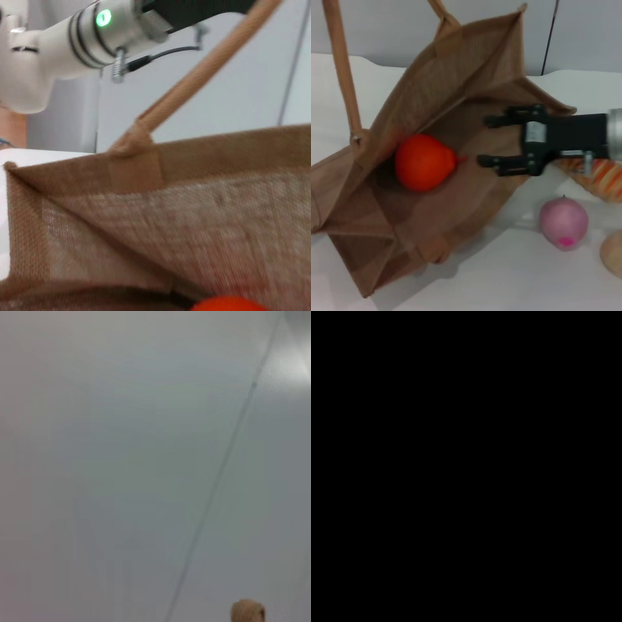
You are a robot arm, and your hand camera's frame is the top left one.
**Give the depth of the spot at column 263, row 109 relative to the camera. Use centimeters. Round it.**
That's 86 cm.

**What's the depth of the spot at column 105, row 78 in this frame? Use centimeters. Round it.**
80 cm.

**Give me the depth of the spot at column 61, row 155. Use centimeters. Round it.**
The camera is 79 cm from the spot at column 61, row 155.

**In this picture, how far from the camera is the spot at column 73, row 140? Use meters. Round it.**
I'd estimate 0.88 m.

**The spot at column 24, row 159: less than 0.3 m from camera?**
nope

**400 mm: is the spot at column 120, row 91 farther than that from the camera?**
yep

